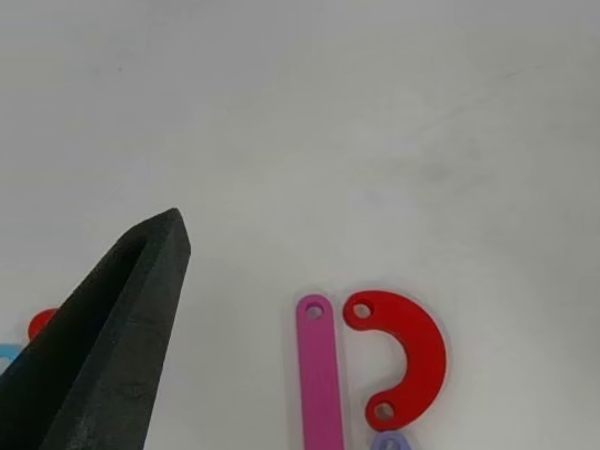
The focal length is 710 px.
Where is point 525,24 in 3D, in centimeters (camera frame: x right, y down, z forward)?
(14.2, -12.5, 43.5)

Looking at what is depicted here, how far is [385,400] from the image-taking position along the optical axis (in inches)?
12.99

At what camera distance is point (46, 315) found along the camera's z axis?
0.356 m

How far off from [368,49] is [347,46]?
0.012 m

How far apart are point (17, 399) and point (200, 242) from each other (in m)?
0.286

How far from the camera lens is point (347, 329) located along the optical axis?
351 mm

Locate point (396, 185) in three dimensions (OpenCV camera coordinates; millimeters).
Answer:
(54, -21, 386)

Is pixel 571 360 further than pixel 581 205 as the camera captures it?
No

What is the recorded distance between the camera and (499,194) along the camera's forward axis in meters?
0.383

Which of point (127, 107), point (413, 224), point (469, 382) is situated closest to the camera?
point (469, 382)

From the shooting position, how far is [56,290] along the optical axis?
0.363m

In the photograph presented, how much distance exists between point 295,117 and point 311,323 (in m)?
0.123

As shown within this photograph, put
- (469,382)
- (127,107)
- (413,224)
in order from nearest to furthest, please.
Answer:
(469,382) < (413,224) < (127,107)

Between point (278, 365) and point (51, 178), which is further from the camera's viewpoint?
point (51, 178)

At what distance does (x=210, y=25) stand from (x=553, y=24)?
21.0 cm

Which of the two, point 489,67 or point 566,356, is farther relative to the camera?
point 489,67

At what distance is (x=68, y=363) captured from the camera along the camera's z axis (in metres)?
0.092

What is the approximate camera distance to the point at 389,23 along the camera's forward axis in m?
0.435

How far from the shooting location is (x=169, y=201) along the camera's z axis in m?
0.383

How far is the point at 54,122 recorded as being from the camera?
1.330 feet

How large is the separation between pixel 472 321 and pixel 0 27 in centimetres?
31.0

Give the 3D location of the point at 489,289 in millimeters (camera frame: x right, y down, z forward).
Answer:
(99, 33, 359)

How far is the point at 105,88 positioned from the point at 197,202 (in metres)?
0.088
